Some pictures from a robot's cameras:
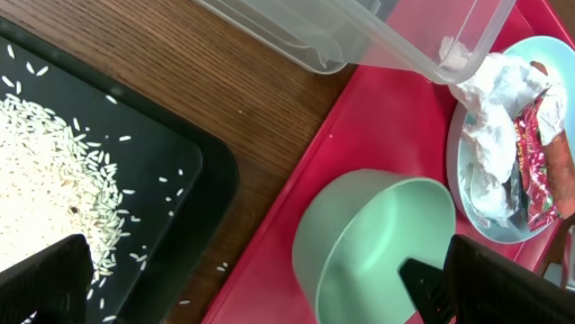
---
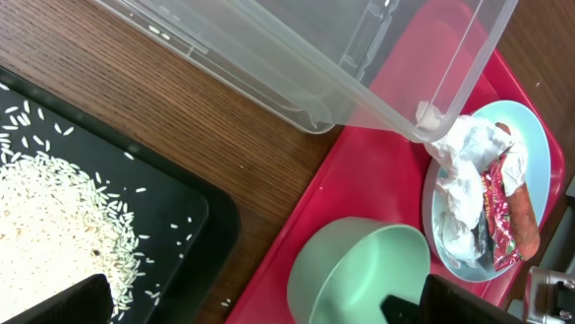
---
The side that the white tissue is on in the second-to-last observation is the right.
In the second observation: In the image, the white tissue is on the right.
